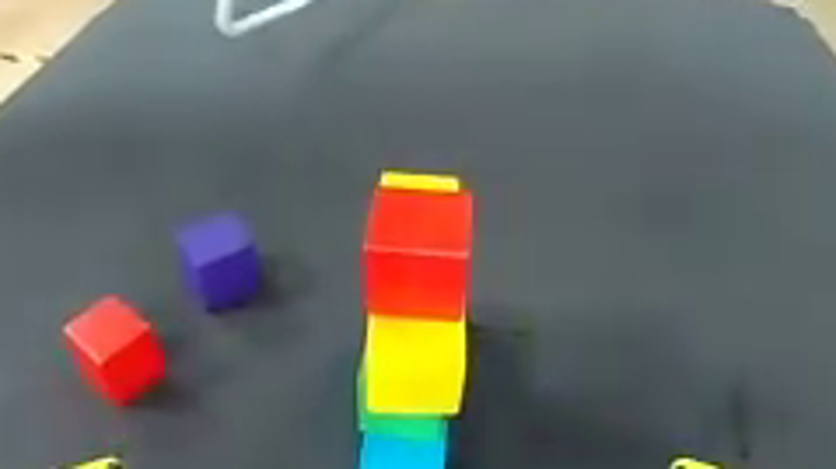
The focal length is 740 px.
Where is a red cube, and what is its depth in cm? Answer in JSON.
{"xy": [117, 351], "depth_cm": 28.7}
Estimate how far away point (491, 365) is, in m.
0.328
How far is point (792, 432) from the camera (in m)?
0.295
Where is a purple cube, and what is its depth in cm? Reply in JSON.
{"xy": [218, 253], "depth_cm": 33.5}
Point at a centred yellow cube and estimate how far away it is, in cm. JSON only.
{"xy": [414, 358], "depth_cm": 22.8}
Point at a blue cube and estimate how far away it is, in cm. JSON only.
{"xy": [407, 467], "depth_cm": 25.4}
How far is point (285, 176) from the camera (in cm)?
43.3
